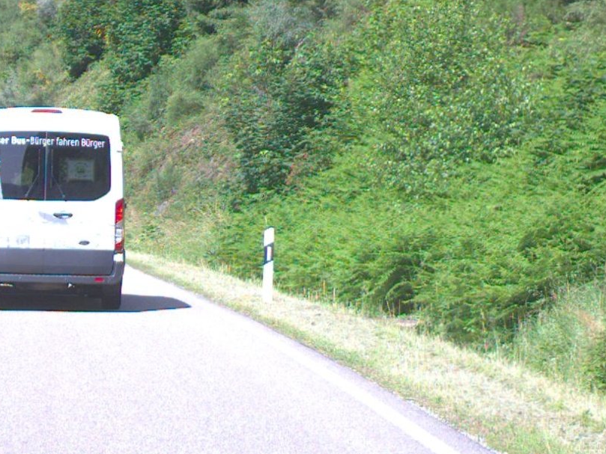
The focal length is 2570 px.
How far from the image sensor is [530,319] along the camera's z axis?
2725 cm

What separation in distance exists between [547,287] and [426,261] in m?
7.04

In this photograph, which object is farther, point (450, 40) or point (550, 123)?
point (450, 40)

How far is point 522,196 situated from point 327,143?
19.8 metres

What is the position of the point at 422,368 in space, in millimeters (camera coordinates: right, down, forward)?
(997, 1171, 21435)

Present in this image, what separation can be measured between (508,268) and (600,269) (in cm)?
139

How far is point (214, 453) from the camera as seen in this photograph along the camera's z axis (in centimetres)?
1479

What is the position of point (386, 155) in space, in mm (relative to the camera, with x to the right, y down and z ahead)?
(1354, -1151, 41904)

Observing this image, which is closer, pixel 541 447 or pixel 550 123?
pixel 541 447

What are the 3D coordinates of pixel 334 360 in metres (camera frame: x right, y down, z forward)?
(0.28, 1.18, 22.84)

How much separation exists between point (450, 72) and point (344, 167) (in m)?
9.94

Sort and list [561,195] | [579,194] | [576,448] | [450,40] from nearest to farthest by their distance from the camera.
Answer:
[576,448] < [579,194] < [561,195] < [450,40]

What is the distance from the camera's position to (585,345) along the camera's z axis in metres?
24.9

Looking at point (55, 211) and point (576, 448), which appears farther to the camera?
point (55, 211)

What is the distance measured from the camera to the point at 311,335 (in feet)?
87.7

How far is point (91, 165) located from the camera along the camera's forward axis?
30.1 metres

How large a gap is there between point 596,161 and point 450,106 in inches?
284

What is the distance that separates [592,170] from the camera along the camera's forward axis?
32211 millimetres

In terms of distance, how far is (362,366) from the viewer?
22.2 m

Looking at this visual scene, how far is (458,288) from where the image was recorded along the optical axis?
3030 cm

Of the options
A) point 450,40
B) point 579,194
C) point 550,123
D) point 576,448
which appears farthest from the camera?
point 450,40

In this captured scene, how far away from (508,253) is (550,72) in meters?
9.64

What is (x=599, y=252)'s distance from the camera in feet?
89.0
